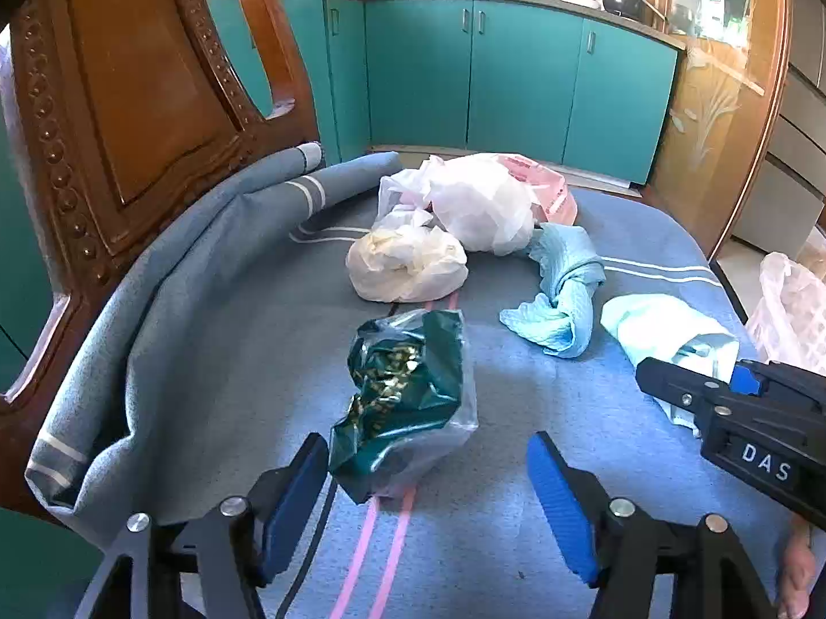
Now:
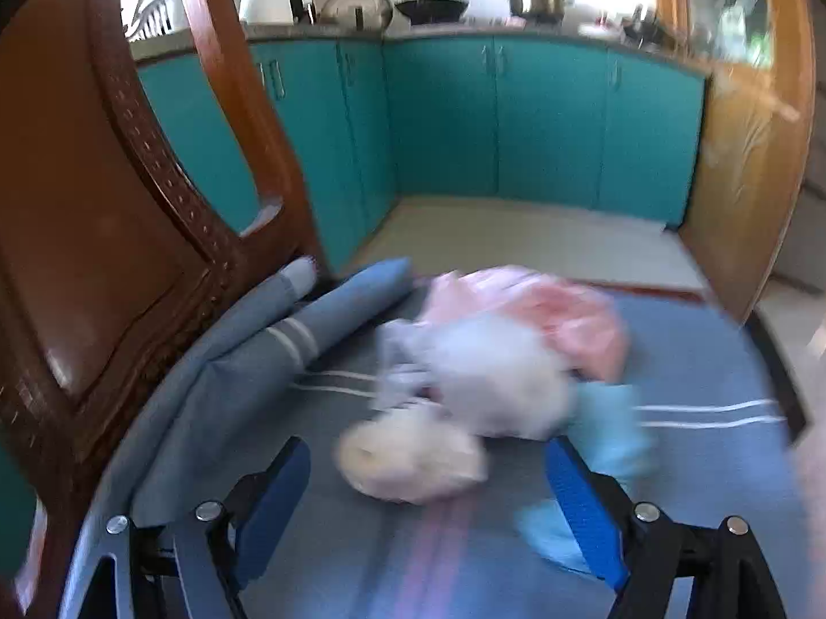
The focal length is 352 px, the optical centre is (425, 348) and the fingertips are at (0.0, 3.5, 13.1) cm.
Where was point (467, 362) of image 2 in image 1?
[455, 181]
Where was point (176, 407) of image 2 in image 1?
[209, 222]
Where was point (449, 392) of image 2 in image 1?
[439, 206]
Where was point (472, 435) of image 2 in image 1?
[458, 239]
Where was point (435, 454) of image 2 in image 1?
[429, 245]
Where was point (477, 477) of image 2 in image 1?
[463, 270]
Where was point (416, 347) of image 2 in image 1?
[413, 184]
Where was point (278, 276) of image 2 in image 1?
[294, 148]
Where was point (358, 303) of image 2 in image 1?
[359, 173]
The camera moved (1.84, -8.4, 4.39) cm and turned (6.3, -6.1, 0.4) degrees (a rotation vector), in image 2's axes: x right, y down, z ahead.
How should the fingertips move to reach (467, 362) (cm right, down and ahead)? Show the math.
In image 1: (455, 181)
Lens distortion: too large to triangulate
Depth by eye ~ 14.8 cm
Right of the camera = (x - centre x) * depth / focal length = (467 - 425) * 14.8 / 352 = 1.8 cm
Down from the camera = (y - centre y) * depth / focal length = (362 - 348) * 14.8 / 352 = 0.6 cm
From the fingertips = (right, down, depth) - fingertips = (1.8, 0.6, 14.8) - (0.0, 3.5, 13.1) = (1.8, -2.9, 1.7) cm
Would closing now pinch that exact spot? no
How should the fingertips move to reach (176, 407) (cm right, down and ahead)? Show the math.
In image 1: (209, 222)
Lens distortion: too large to triangulate
Depth by eye ~ 14.0 cm
Right of the camera ~ -12.4 cm
Down from the camera ~ 2.9 cm
From the fingertips = (right, down, depth) - fingertips = (-12.4, 2.9, 14.0) - (0.0, 3.5, 13.1) = (-12.4, -0.6, 0.9) cm
Would closing now pinch that exact spot? no
